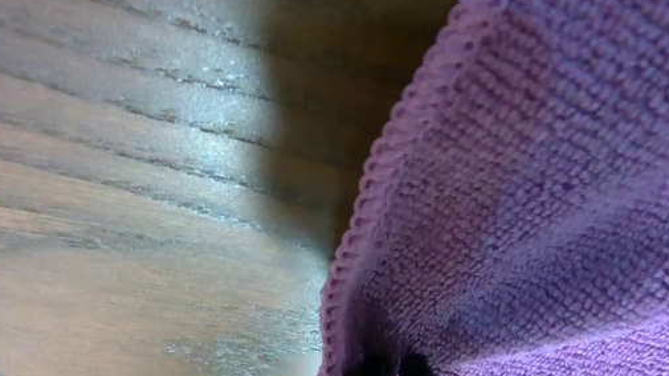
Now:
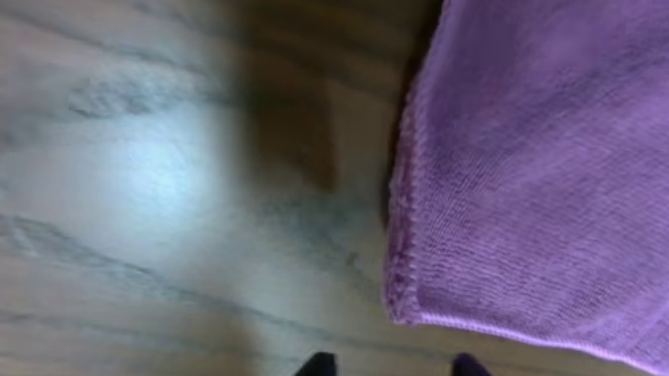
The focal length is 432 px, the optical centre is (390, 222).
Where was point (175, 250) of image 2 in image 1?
out of view
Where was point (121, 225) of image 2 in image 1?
[28, 358]
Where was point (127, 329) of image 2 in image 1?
out of view
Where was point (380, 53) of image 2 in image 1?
[288, 203]
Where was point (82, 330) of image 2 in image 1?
out of view
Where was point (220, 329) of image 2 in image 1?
out of view
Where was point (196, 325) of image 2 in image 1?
out of view
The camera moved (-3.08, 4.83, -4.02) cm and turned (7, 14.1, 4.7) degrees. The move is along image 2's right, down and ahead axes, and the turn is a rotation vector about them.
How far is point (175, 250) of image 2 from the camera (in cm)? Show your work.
Same point in image 1: out of view, so can't triangulate
Depth ~ 11.7 cm
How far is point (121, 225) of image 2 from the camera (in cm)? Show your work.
Same point in image 1: (28, 358)
Lens distortion: small
Corrected for the turn = (28, 358) rotated by (-7, -14.1, -4.7) degrees = (-220, 520)
Disparity in x = -220 - 121 = -341 px
Pixels from centre = -220 - 390 = -610 px
Depth = (focal length * move right - pixels from centre * move ahead) / disparity = (432 * (-3.08) - (-610) * (-4.02)) / (-341) = (-1330.56 - 2452.2) / (-341) = -3782.76 / (-341) = 11.1 cm
